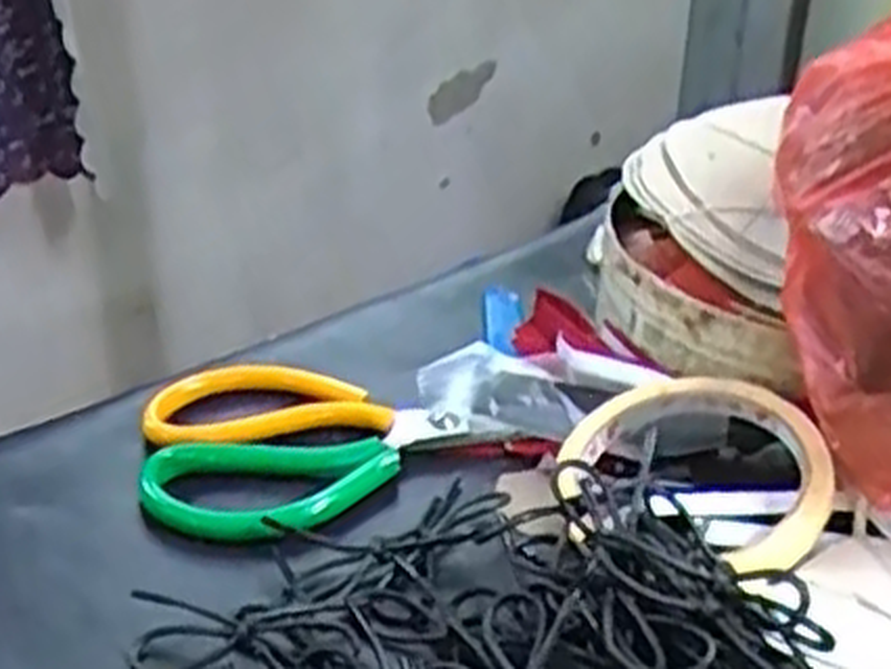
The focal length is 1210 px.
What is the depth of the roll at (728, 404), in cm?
43.1
